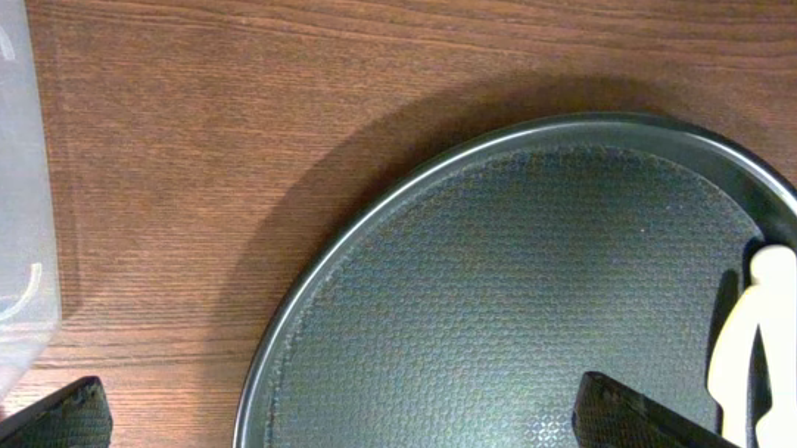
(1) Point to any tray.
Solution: <538, 304>
